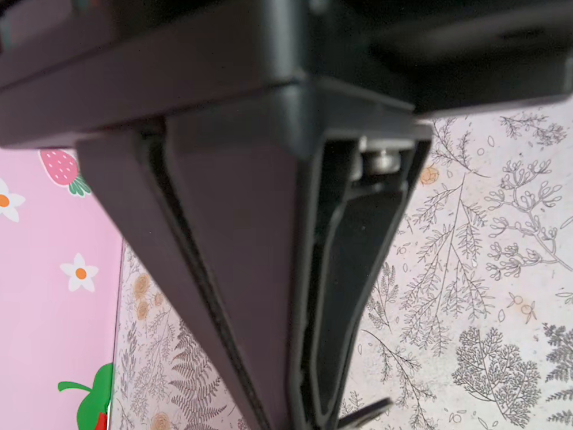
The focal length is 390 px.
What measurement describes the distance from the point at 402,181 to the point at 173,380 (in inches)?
19.40

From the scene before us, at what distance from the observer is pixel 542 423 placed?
0.268 meters

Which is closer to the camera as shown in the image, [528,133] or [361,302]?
[361,302]

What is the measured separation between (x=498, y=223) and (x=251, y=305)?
33.6cm

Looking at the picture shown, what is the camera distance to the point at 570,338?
281mm

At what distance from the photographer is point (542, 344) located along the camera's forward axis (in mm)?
288

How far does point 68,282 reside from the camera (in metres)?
0.607

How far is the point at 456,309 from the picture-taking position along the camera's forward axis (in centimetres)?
33.1

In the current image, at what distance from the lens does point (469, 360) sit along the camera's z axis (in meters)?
0.310

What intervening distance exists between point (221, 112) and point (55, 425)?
2.085 feet

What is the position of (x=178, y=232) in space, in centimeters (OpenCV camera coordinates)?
(-1.7, 0.3, 6.2)

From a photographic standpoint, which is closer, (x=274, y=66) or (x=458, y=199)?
(x=274, y=66)

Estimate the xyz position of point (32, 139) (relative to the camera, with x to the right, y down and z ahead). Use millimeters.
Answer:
(-44, -12, 68)

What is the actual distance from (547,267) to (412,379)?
13.6cm

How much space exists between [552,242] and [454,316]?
90 millimetres

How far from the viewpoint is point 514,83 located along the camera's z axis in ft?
0.242

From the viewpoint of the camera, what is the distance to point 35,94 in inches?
2.57

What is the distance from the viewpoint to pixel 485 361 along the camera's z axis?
304mm

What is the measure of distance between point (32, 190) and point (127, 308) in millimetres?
232

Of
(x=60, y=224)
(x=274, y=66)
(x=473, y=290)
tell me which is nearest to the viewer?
(x=274, y=66)

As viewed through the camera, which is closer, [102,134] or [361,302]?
[102,134]

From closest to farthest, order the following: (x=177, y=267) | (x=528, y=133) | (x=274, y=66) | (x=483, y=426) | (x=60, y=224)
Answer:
(x=274, y=66)
(x=177, y=267)
(x=483, y=426)
(x=528, y=133)
(x=60, y=224)

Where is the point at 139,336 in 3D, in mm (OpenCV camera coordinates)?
(-227, 176, 568)
